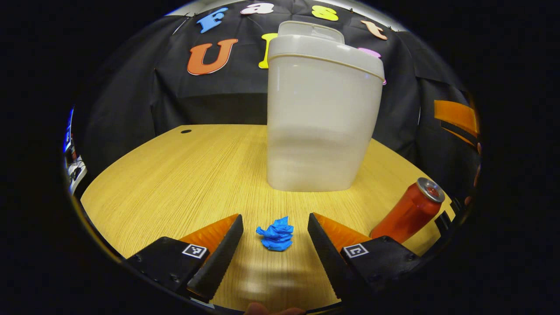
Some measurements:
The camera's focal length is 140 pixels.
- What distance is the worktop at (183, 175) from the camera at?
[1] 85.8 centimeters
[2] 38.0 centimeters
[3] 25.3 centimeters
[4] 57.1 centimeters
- [3]
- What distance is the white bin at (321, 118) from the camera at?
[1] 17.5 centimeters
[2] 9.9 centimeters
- [1]
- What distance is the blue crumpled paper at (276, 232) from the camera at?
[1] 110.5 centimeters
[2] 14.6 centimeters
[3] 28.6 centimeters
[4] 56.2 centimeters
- [2]
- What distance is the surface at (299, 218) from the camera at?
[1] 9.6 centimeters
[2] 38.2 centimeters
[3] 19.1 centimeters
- [3]
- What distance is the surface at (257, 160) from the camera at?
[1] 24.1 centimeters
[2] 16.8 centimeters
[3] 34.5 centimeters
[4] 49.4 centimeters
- [3]
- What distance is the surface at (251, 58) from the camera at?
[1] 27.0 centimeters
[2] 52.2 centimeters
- [2]
